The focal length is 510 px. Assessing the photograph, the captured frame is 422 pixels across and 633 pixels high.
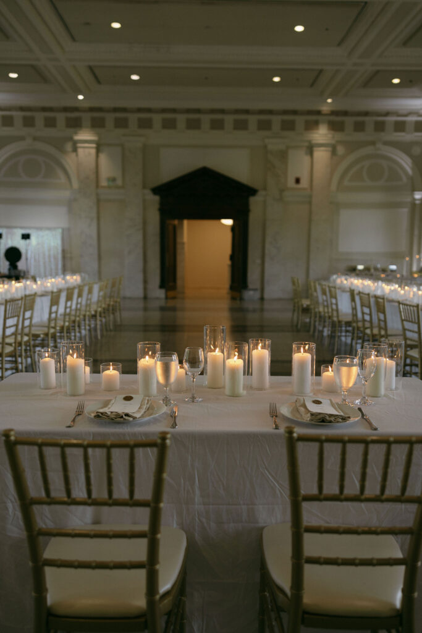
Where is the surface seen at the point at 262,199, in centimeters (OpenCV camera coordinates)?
(155, -349, 1522)

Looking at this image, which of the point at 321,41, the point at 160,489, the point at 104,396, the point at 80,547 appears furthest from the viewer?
the point at 321,41

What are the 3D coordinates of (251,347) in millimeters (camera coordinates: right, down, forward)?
(192, 149, 2445)

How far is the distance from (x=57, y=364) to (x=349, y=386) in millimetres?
1307

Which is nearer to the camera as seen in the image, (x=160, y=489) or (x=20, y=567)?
(x=160, y=489)

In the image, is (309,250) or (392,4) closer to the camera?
(392,4)

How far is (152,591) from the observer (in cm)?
140

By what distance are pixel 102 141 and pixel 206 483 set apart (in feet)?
47.3

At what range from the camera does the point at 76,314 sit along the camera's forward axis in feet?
24.9

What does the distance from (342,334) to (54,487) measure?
7.99m

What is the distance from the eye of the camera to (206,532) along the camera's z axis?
1826mm

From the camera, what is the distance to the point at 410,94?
45.5 ft

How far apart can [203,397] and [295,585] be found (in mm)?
924

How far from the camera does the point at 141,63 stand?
1177 cm

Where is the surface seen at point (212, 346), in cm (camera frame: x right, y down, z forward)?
(1, 14, 242)

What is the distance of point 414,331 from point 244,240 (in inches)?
414

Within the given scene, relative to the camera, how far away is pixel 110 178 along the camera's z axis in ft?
49.1

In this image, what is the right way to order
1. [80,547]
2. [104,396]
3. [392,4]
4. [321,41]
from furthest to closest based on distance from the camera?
1. [321,41]
2. [392,4]
3. [104,396]
4. [80,547]

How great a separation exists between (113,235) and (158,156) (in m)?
2.68

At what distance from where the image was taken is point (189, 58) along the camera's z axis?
1148 cm

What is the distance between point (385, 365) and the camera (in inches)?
92.2

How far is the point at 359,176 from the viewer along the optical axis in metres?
15.2
